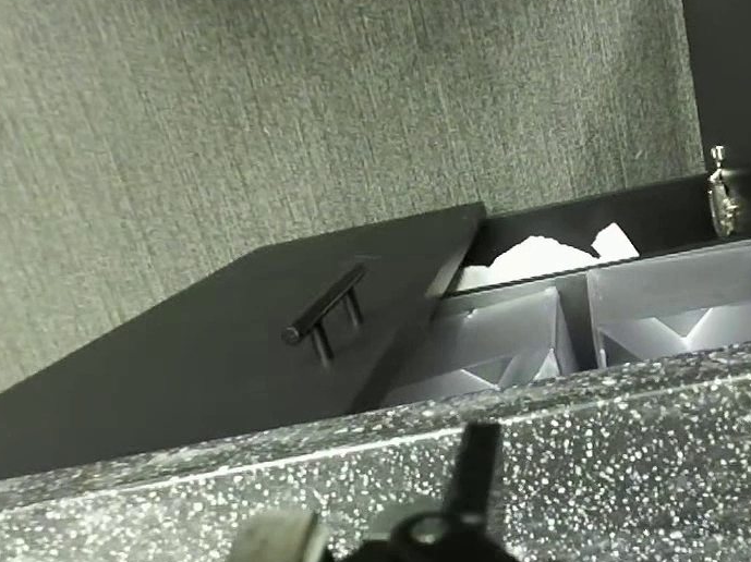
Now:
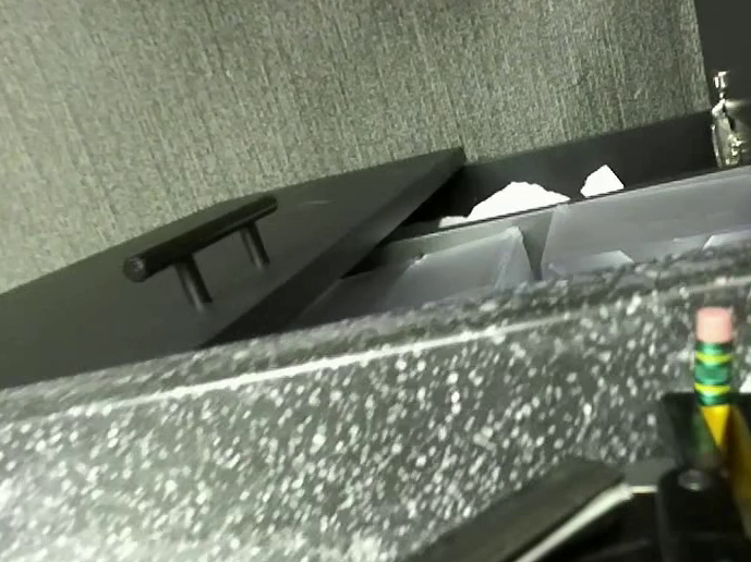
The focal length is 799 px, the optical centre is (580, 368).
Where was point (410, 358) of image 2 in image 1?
[561, 419]
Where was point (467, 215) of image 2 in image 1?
[489, 264]
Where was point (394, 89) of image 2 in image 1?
[417, 147]
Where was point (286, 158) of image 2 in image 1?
[315, 207]
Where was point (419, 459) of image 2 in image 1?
[560, 488]
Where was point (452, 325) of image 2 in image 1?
[588, 395]
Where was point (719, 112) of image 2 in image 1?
[716, 179]
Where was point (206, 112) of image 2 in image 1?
[243, 164]
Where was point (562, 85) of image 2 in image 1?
[571, 146]
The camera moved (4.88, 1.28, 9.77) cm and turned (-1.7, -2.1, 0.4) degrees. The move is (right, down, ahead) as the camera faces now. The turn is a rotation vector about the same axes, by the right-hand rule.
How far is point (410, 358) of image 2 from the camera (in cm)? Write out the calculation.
In image 1: (561, 419)
Lens distortion: small
With the camera's turn undone = (561, 419) rotated by (1.7, 2.1, -0.4) degrees = (591, 395)
Disparity in x = 591 − 410 = 181 px
Pixels from centre = 591 − 580 = 11 px
Depth = (focal length × move right − pixels from centre × move ahead) / disparity = (799 × 4.88 − 11 × 9.77) / 181 = (3899.12 − 107.47) / 181 = 3791.65 / 181 = 20.9 cm
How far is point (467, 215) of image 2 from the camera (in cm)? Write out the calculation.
In image 1: (489, 264)
Lens distortion: small
With the camera's turn undone = (489, 264) rotated by (1.7, 2.1, -0.4) degrees = (517, 241)
Disparity in x = 517 − 467 = 50 px
Pixels from centre = 517 − 580 = -63 px
Depth = (focal length × move right − pixels from centre × move ahead) / disparity = (799 × 4.88 − (-63) × 9.77) / 50 = (3899.12 − (-615.51)) / 50 = 4514.63 / 50 = 90.3 cm
